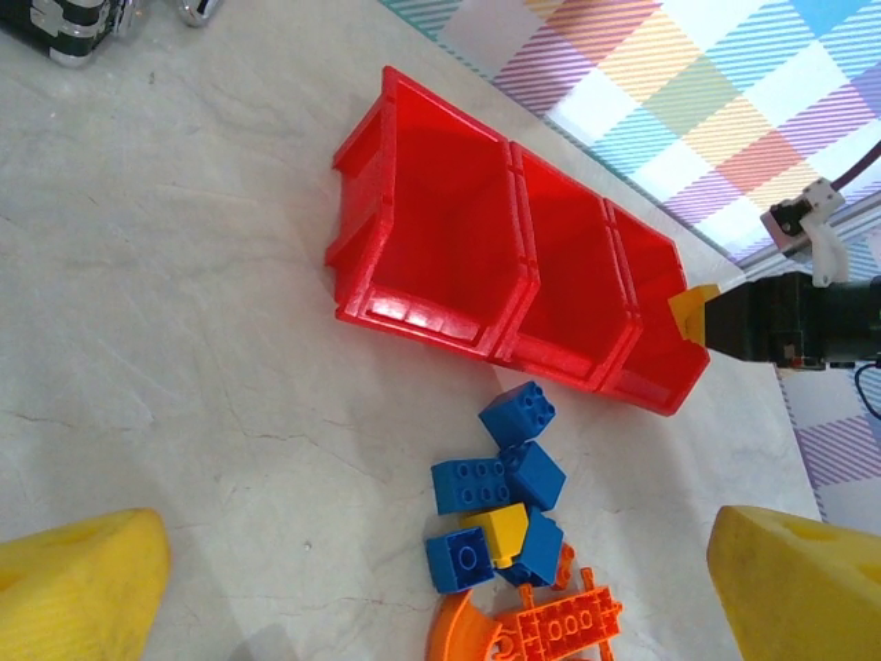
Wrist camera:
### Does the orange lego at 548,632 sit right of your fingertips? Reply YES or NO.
YES

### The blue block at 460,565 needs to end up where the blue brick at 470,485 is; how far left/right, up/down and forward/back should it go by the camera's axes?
8 mm right; 38 mm up; 33 mm forward

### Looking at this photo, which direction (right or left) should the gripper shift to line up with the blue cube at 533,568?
right

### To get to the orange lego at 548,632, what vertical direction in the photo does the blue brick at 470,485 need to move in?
down

